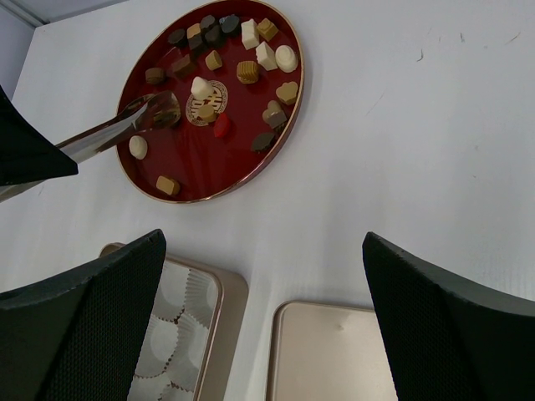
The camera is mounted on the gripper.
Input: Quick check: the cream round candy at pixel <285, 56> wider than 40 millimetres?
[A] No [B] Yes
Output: A
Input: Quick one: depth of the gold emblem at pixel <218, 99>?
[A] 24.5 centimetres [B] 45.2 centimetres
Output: B
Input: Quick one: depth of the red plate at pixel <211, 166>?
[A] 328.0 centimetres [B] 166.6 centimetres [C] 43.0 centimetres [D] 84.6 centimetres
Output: C
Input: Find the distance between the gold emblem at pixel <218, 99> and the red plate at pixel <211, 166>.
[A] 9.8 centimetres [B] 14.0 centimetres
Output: A
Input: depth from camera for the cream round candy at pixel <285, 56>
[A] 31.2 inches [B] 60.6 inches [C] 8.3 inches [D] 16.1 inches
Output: D
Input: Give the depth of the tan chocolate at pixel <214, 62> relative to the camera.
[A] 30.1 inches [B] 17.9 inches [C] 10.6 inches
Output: B
